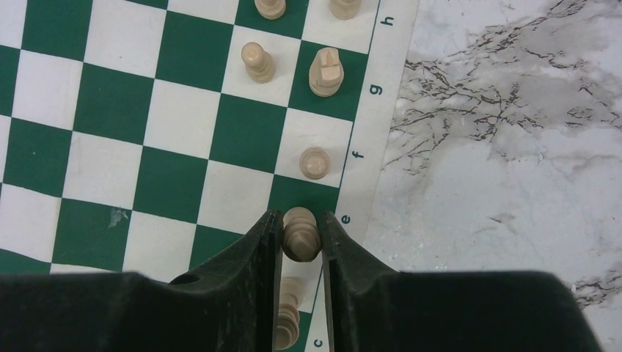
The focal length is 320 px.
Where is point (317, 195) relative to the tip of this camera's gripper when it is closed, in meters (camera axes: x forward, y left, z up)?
(0.028, -0.008, 0.009)

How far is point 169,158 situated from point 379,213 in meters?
0.120

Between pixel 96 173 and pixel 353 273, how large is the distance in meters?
0.165

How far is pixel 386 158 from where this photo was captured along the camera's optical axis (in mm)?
177

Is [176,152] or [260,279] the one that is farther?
[176,152]

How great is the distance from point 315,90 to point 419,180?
0.076m

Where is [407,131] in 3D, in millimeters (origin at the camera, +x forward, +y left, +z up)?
(176, -53, 26)

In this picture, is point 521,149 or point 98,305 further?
point 521,149

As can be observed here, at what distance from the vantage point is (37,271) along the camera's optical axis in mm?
178

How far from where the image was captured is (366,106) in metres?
0.174

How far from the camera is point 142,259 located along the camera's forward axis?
0.178m

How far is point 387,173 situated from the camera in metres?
0.178

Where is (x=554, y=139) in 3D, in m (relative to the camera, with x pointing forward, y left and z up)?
(0.178, -0.137, 0.022)

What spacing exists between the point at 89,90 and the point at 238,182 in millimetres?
95

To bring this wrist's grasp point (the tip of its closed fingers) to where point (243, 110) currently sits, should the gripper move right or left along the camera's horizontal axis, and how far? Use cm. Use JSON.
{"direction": "left", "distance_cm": 3.3}

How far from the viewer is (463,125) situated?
176 mm

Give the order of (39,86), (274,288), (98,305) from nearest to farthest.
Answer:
(98,305)
(274,288)
(39,86)

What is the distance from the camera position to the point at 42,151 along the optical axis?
17.4 cm

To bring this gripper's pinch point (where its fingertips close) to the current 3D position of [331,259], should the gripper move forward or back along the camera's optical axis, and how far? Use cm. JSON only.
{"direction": "back", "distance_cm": 6.1}

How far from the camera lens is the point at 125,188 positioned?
0.576 ft

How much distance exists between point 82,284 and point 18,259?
20.5 cm

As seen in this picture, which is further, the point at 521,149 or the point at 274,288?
the point at 521,149

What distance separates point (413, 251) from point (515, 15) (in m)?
0.142

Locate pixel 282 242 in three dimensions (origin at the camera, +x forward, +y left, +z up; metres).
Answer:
(0.135, 0.013, -0.027)

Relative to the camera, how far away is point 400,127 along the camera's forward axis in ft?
0.578

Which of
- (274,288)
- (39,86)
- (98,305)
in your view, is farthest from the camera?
(39,86)

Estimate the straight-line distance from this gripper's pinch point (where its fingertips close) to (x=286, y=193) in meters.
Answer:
0.031
